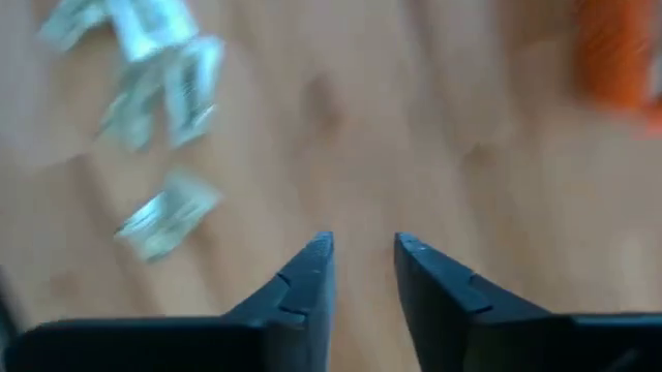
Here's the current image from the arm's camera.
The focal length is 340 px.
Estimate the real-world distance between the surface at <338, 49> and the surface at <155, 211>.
Around 15.2 cm, point to point.

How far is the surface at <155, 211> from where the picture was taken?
21.2 cm, roughly.

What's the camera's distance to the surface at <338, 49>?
I'd say 19.9 cm.

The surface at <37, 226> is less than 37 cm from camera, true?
yes

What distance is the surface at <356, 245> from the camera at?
Around 21.9 cm.

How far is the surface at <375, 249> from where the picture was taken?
21.9 cm or so.

